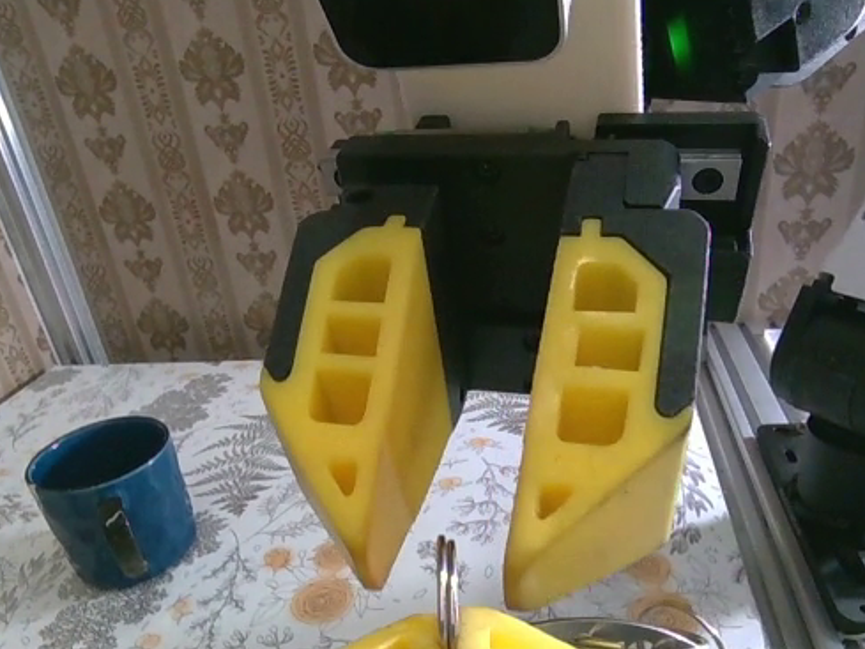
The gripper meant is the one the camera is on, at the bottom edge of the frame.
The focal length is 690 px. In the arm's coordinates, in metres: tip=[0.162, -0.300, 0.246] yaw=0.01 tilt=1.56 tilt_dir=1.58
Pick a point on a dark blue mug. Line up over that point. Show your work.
Dark blue mug: pixel (108, 490)
Going straight down, the gripper lands: below the image
Gap right in the image ≈ -0.221 m
Gap up in the image ≈ 0.271 m
Image right, in the arm's axes = (cos(yaw), sin(yaw)) = (cos(0.01), sin(0.01)) = (1.000, 0.010)
Image up, in the arm's axes = (-sin(yaw), cos(yaw)) = (-0.010, 1.000)
Move = gap right × image right + gap up × image up = -0.221 × (1.000, 0.010) + 0.271 × (-0.010, 1.000) = (-0.224, 0.269) m
New position = tip + move = (0.162, -0.300) + (-0.224, 0.269) = (-0.062, -0.031) m
Length of the move = √((-0.224)² + 0.269²) = 0.350 m
Already lined up (within 0.02 m)? 0.350 ≥ 0.02, so no
